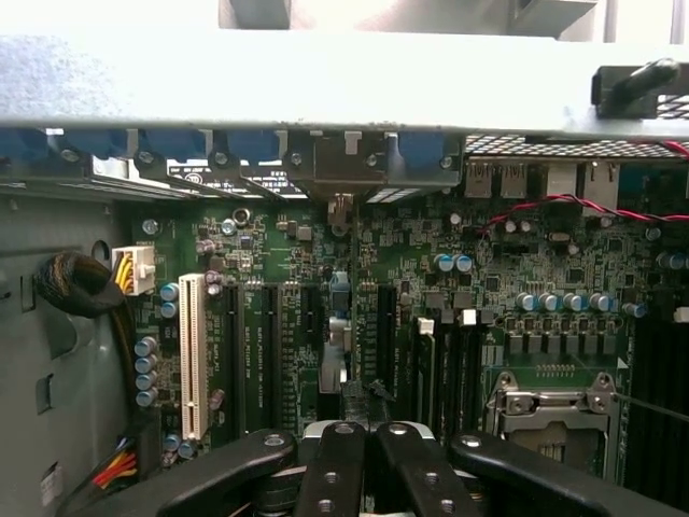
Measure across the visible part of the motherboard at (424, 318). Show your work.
Actual size ≈ 27.3 cm
Edge pixels: (137, 316), (634, 321)
Size in the image = √((634 - 137)² + (321 - 316)²) = 497 px
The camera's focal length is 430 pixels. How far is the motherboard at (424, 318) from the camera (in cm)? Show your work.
Depth = focal length × actual size / size in the image = 430 × 27.3 / 497 = 23.6 cm
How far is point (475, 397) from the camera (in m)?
0.232
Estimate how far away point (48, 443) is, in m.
0.172
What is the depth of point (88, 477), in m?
0.188
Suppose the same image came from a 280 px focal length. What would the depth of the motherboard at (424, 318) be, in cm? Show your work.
Depth = focal length × actual size / size in the image = 280 × 27.3 / 497 = 15.4 cm
